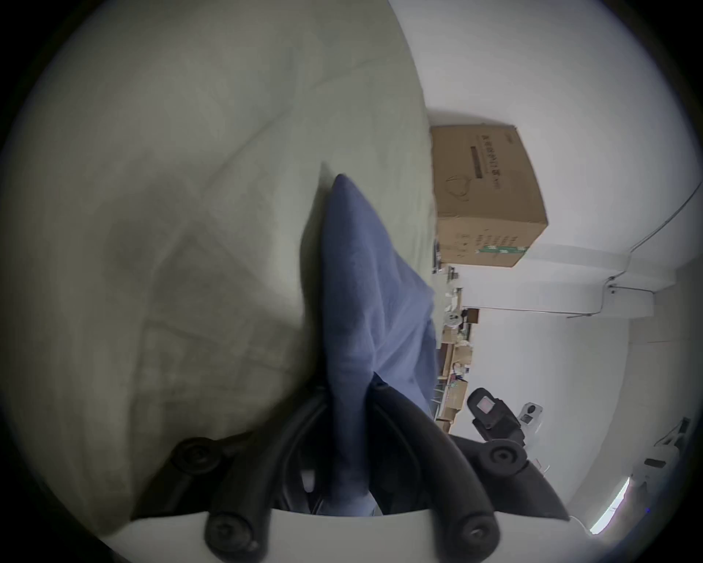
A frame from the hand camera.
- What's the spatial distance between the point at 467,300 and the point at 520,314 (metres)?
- around 0.98m
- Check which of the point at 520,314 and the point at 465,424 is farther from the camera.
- the point at 520,314
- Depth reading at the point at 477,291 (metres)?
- around 2.70m
